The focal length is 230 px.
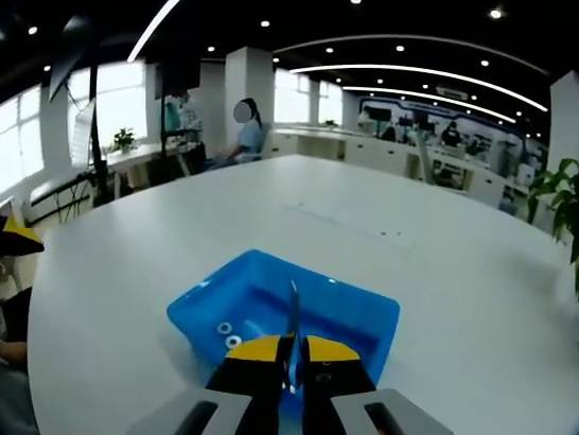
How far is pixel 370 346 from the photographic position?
0.594 feet

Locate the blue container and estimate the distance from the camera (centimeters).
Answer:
(257, 300), 23.8 centimeters

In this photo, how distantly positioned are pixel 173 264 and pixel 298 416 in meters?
0.26

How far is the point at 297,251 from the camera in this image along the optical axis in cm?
33.8

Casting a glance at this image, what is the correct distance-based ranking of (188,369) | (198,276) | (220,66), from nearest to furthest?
(188,369) → (198,276) → (220,66)

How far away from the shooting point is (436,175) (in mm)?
3650

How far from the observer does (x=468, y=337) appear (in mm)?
168

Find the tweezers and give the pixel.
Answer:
[294,316]

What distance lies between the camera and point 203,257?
1.043 ft

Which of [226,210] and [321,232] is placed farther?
[226,210]

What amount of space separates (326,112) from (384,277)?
5.91m

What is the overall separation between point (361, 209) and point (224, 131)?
4.46 meters

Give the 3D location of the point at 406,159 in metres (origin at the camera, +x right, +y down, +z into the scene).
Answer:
(1.284, -0.648, 2.172)

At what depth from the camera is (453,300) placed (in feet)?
0.74

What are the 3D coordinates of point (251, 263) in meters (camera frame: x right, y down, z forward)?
(-0.041, 0.051, 0.241)

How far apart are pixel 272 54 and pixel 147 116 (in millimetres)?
2556

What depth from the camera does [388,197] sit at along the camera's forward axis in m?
0.58

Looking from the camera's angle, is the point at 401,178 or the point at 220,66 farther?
the point at 220,66

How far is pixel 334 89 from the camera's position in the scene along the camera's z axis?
208.19 inches
